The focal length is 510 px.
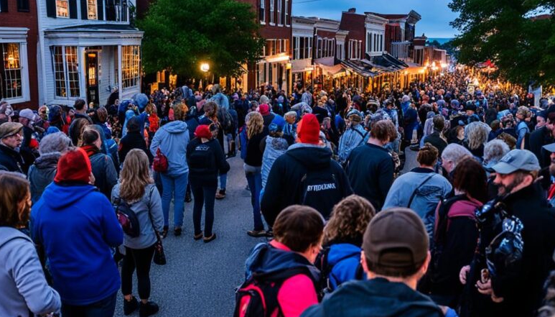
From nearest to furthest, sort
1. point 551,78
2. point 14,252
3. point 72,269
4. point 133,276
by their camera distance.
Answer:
1. point 14,252
2. point 72,269
3. point 133,276
4. point 551,78

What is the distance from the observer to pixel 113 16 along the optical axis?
83.7 ft

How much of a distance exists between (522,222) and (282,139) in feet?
14.0

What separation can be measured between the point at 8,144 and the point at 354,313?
5.31 metres

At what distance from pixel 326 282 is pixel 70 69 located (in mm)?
20798

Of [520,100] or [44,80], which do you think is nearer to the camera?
[44,80]

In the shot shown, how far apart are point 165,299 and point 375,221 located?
458 centimetres

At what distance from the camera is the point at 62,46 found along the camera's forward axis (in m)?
20.8

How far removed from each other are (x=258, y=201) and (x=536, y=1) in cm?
1320

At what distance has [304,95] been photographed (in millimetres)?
18561

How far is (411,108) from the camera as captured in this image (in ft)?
44.8

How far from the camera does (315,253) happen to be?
2870 millimetres

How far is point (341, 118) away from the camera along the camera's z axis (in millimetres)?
12683

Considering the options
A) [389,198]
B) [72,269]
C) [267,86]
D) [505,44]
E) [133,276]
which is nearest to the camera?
[72,269]

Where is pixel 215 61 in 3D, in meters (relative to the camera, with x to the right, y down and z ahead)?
(-3.08, -4.79, 25.15)

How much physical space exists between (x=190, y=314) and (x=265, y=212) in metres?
1.84

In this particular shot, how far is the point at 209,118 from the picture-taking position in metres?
9.38

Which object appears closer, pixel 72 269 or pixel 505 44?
pixel 72 269

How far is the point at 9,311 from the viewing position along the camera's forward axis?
326cm

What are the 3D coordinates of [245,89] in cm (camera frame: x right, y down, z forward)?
(-213, -455, 3361)

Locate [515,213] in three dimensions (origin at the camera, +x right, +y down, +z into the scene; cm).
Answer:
(163, 38, 346)

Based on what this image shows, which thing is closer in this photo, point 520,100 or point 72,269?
point 72,269

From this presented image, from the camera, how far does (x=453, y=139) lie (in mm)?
9014
